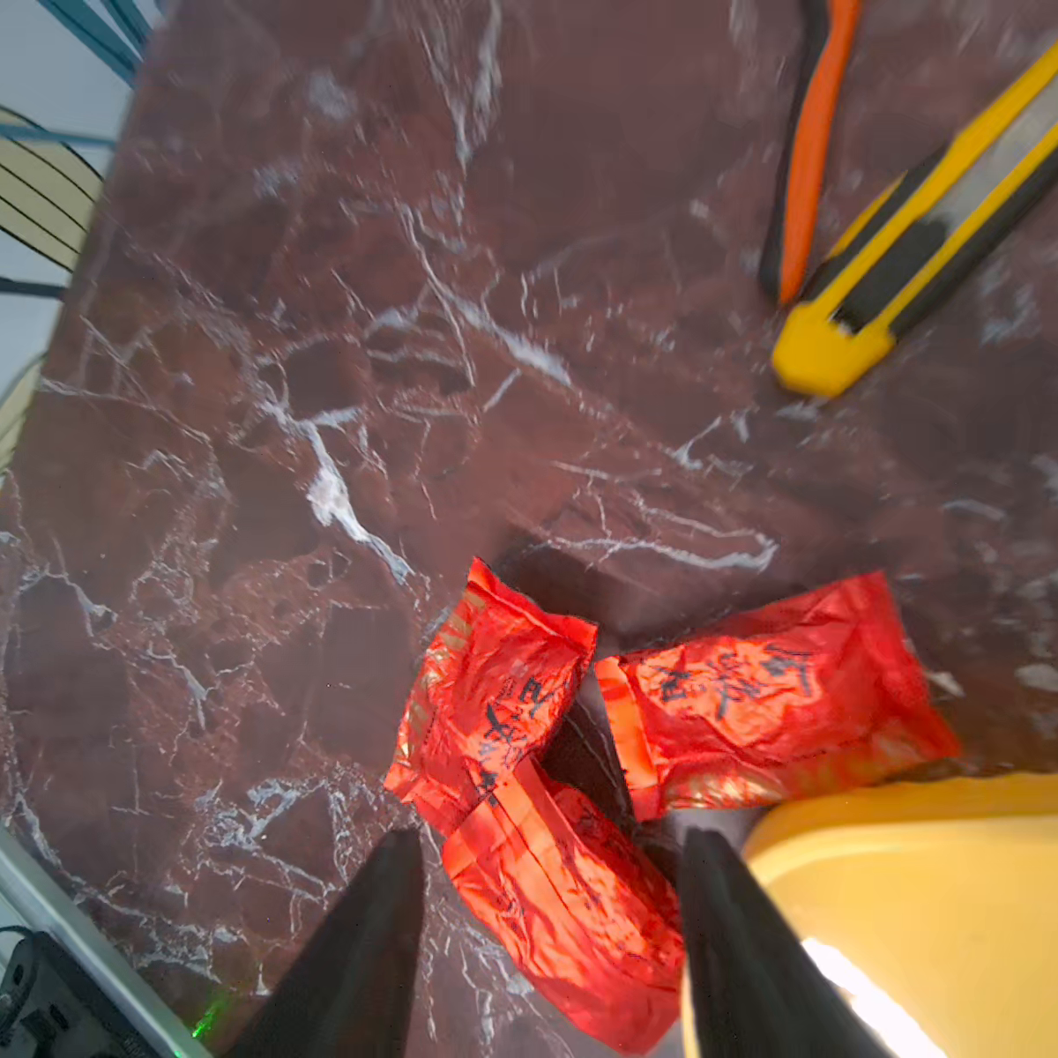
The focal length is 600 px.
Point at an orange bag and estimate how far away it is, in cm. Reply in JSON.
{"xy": [547, 872], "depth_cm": 20.0}
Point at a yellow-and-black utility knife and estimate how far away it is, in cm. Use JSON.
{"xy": [929, 229], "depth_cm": 18.3}
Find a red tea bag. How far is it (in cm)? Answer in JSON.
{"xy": [783, 707], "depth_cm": 18.2}
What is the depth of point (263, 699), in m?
0.284
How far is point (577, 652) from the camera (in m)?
0.210
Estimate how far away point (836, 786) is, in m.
0.179
